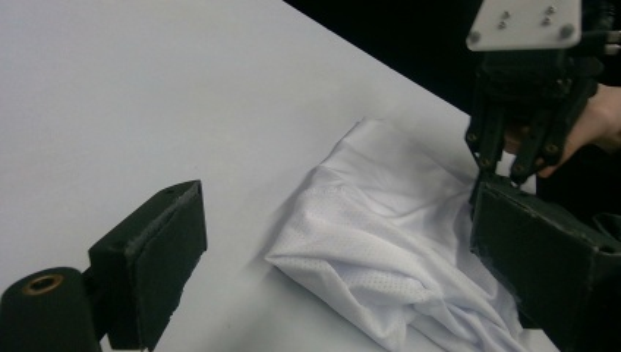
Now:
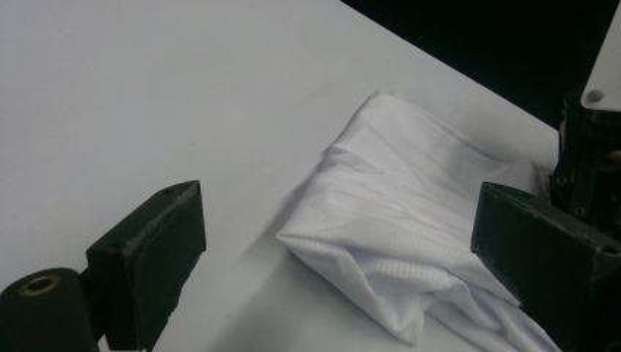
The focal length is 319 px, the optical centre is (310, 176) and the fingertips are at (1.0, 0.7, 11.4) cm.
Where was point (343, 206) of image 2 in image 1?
[328, 221]
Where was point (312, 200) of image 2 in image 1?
[300, 216]
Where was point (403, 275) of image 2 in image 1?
[384, 288]
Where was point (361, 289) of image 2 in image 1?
[345, 301]
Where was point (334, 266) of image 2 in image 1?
[318, 280]
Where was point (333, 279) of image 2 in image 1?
[318, 292]
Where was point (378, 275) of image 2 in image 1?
[362, 288]
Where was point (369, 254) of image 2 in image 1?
[353, 268]
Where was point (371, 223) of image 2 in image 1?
[353, 237]
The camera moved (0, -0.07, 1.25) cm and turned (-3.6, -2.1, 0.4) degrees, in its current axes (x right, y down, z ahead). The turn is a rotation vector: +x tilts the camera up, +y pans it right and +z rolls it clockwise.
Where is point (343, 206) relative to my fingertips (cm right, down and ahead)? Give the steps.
Same point in image 1: (328, 221)
Lens distortion: small
Without the rotation = (328, 221) rotated by (3.6, 2.1, -0.4) degrees = (340, 201)
Disparity in y = 201 - 206 = -5 px, too small to triangulate
Estimated depth ≈ 16.2 cm
Right of the camera = (x - centre x) * depth / focal length = (343 - 310) * 16.2 / 319 = 1.7 cm
Down from the camera = (y - centre y) * depth / focal length = (206 - 176) * 16.2 / 319 = 1.5 cm
From the fingertips = (right, down, depth) - fingertips = (1.7, 1.5, 16.2) - (1.0, 0.7, 11.4) = (0.7, 0.8, 4.8) cm
Would closing now pinch that exact spot? no
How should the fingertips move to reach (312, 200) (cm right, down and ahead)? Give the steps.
Same point in image 1: (300, 216)
Lens distortion: small
Without the rotation = (300, 216) rotated by (3.6, 2.1, -0.4) degrees = (312, 196)
Disparity in y = 196 - 200 = -4 px, too small to triangulate
Estimated depth ≈ 16.3 cm
Right of the camera = (x - centre x) * depth / focal length = (312 - 310) * 16.3 / 319 = 0.1 cm
Down from the camera = (y - centre y) * depth / focal length = (200 - 176) * 16.3 / 319 = 1.2 cm
From the fingertips = (right, down, depth) - fingertips = (0.1, 1.2, 16.3) - (1.0, 0.7, 11.4) = (-0.9, 0.5, 4.9) cm
Would closing now pinch that exact spot? no
